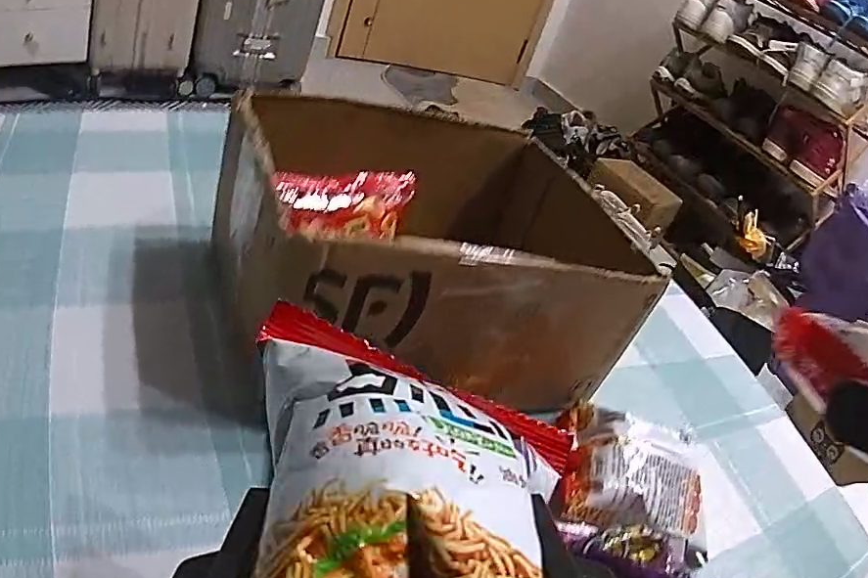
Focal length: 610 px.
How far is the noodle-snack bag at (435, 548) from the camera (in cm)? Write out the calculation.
Physical size ≈ 4.4 cm
Edges: (263, 530), (541, 559)
Size in the image = √((541 - 263)² + (559 - 530)²) = 280 px
Depth = focal length × physical size / size in the image = 610 × 4.4 / 280 = 9.6 cm
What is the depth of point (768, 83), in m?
1.397
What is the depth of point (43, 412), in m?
0.245
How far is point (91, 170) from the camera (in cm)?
39.3
